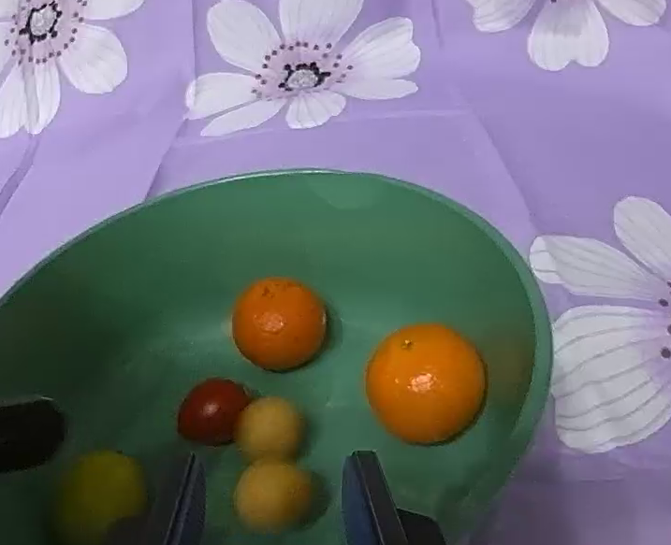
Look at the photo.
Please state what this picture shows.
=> The picture shows a green bowl containing several round, fruit-like items, with dark gripper fingers visible at the lower edge.
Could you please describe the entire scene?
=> A large green bowl holds two orange citrus fruits, a dark red oval item, two pale yellow-orange round items, and a yellow-green round item in shadow. Dark gripper parts reach into view from the bottom and left edges. Beneath the bowl is a purple cloth printed with large white flowers.
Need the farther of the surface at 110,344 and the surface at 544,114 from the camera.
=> The surface at 544,114 is farther.
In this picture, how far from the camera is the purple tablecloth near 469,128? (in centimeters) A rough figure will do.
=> I'd say 44 centimeters.
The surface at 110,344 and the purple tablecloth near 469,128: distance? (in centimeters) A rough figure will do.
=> That's roughly 32 centimeters.
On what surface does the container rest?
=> It rests on a purple cloth with a white floral print.
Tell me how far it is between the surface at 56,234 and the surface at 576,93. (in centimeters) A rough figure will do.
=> approx 48 centimeters
